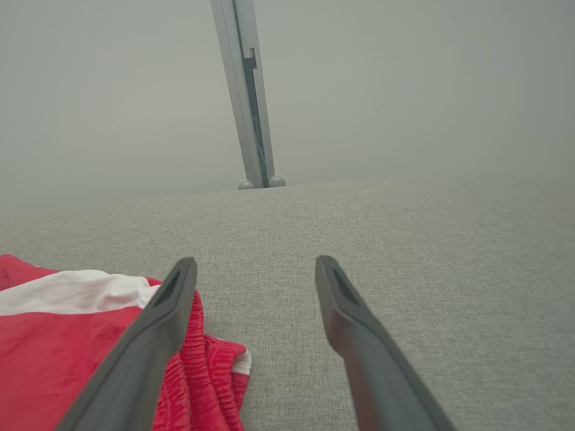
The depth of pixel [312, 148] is 67 cm.
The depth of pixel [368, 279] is 24 cm.
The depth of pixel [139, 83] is 59 cm.
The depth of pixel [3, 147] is 65 cm.
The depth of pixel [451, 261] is 25 cm.
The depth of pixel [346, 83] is 60 cm.
